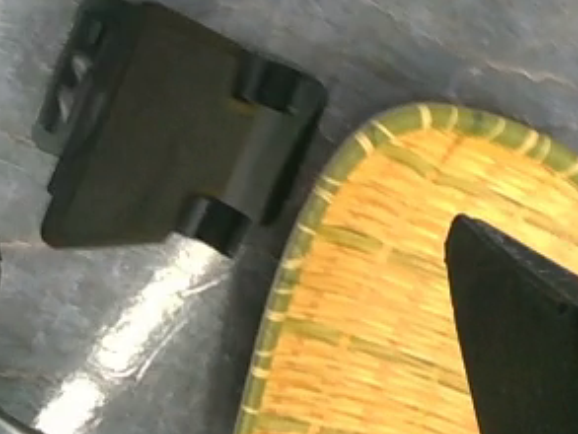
**Question:** what depth is the spot at [371, 429] at
**Answer:** approximately 15.2 inches

**Question:** what depth is the spot at [535, 10] at
**Answer:** approximately 14.5 inches

**Question:** what depth is the spot at [221, 433] at
**Answer:** approximately 15.1 inches

**Question:** what depth is the spot at [444, 22] at
**Answer:** approximately 14.0 inches

**Question:** what depth is the spot at [273, 0] at
**Answer:** approximately 13.0 inches

